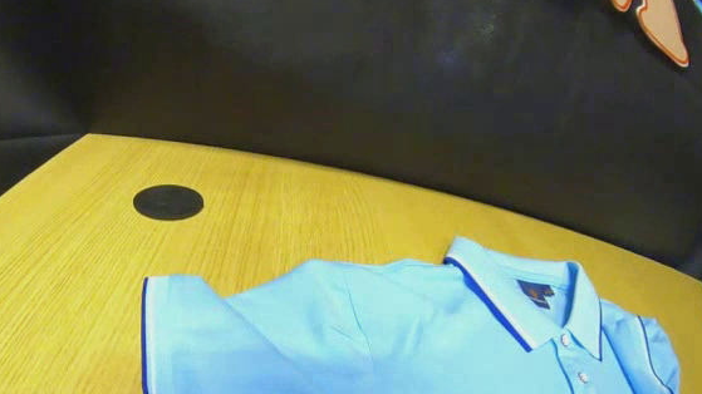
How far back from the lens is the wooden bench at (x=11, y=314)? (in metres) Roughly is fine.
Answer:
About 0.14 metres.
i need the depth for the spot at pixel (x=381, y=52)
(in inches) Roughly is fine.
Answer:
About 14 inches.
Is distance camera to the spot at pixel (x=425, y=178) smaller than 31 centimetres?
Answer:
No.
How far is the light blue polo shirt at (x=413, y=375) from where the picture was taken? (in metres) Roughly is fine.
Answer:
About 0.20 metres.
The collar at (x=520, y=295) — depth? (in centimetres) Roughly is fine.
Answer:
About 29 centimetres.
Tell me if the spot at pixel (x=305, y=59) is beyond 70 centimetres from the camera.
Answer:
No.
